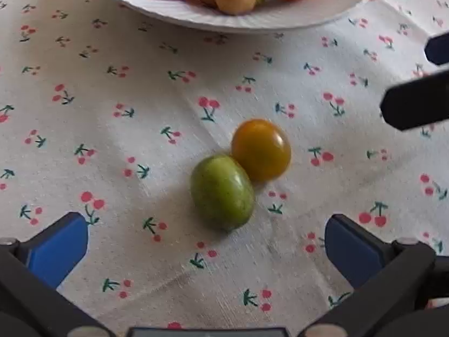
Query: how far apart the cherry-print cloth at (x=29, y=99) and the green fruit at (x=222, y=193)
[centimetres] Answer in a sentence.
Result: My estimate is 13.9 cm.
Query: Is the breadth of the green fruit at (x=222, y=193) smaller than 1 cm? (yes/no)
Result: no
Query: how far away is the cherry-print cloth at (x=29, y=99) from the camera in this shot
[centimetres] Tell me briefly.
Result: Estimated at 23.3 cm.
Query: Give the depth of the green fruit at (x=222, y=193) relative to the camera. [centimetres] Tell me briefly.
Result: 17.1 cm or so.
